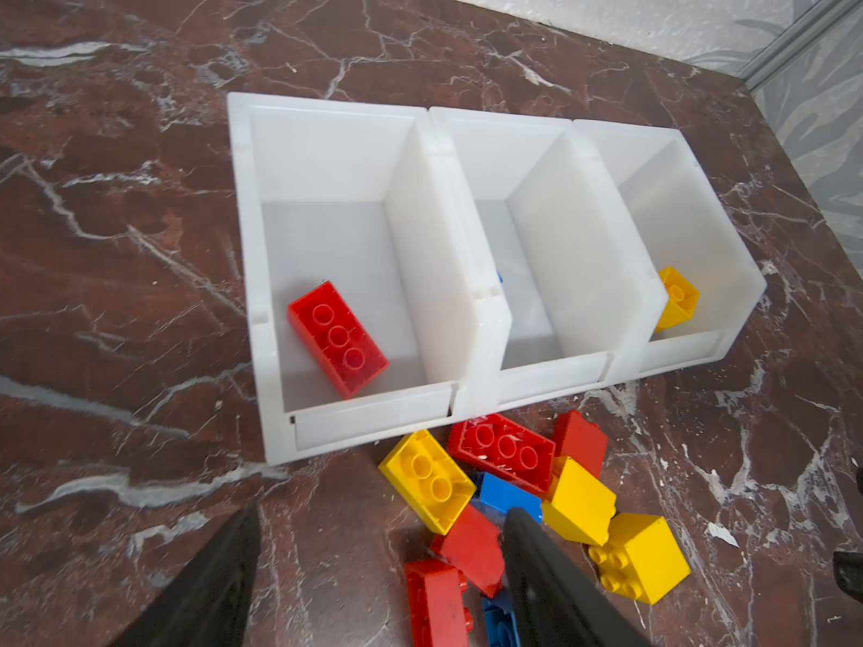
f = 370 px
[request] Which horizontal direction in the image must a gripper holding the red lego at pixel (334, 335) go to deliver it to the blue lego at pixel (499, 495), right or left?
[reply] Right
[request] If the blue lego at pixel (499, 495) and the red lego at pixel (334, 335) traded places, would the blue lego at pixel (499, 495) end up to the right or left of the red lego at pixel (334, 335)?
[reply] Left
[request] If pixels are streamed from the bottom row upward, does the blue lego at pixel (499, 495) arrive before the red lego at pixel (334, 335)?
[reply] Yes
